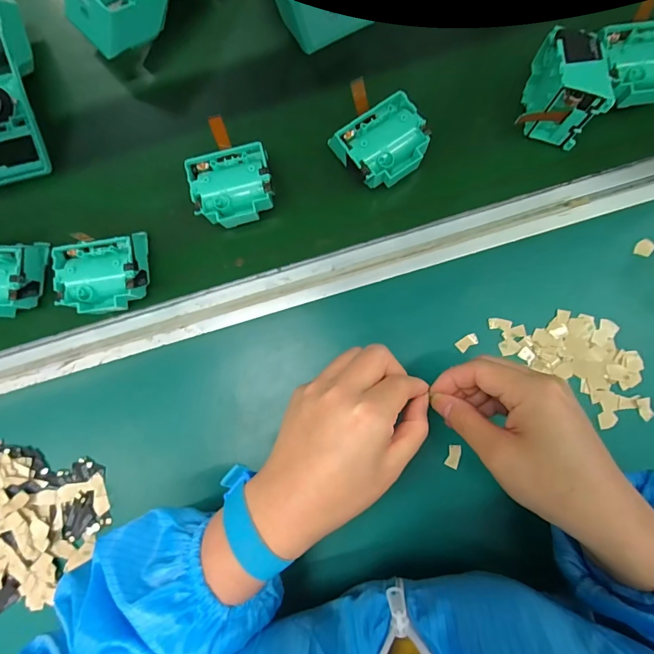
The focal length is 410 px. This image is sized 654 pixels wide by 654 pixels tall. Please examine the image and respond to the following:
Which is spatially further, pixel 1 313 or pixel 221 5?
pixel 221 5

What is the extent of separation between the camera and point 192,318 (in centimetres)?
39.3

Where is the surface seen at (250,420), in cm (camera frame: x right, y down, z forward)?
(-7.3, 8.9, 38.6)

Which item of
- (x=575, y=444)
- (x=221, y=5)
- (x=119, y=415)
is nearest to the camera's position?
(x=575, y=444)

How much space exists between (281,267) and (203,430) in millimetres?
174

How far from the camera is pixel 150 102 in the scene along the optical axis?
430 millimetres

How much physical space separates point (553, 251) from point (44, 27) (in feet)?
1.949

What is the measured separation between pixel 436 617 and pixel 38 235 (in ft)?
1.644

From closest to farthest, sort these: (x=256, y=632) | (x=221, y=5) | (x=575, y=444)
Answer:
(x=575, y=444) → (x=256, y=632) → (x=221, y=5)

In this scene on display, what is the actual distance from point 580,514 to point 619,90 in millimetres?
362

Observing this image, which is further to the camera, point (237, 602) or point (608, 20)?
point (608, 20)

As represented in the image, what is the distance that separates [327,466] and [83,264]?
0.977ft

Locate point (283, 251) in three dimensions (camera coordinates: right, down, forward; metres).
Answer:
(-0.044, -0.076, 0.406)

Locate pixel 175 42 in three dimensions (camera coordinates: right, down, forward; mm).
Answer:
(-163, -307, 437)

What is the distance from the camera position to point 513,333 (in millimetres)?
369

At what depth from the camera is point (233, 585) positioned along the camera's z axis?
25.2 cm

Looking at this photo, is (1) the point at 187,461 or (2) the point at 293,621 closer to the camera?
(2) the point at 293,621

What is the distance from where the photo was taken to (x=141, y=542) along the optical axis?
0.274 meters

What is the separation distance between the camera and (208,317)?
0.393 metres

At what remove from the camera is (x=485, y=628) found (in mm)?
227

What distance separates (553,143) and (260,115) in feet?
0.962

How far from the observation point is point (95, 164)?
424 millimetres

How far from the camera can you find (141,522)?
28.5 centimetres
